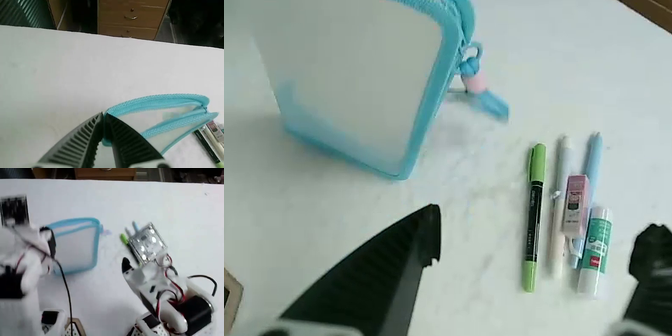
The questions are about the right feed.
Camera distance of the green-and-white tube located at <597, 252>, in centimetres? No need to be exact. Use a full sentence.
Looking through the camera, the green-and-white tube located at <597, 252> is about 35 cm away.
please estimate depth for pixel <327, 189>
Use centimetres. No need to be exact. Use a full sentence.
Along the camera's viewing axis, pixel <327, 189> is 36 cm out.
What's the z-distance of pixel <263, 165> from the camera, in centimetres? No need to be exact. Use a full sentence.
The range from the camera to pixel <263, 165> is 36 cm.
What's the distance from my viewpoint to pixel <459, 92>, in centimetres? No need to be exact. Use a full sentence.
Pixel <459, 92> is at a depth of 42 cm.
Depth estimate for pixel <592, 216>, please. Use centimetres. No need to be exact. Use a full sentence.
From the lens, pixel <592, 216> is about 37 cm away.
How far does the camera sit from pixel <234, 115>, in centimetres? No need to be exact. Use a full sentence.
Relative to the camera, pixel <234, 115> sits at a depth of 38 cm.
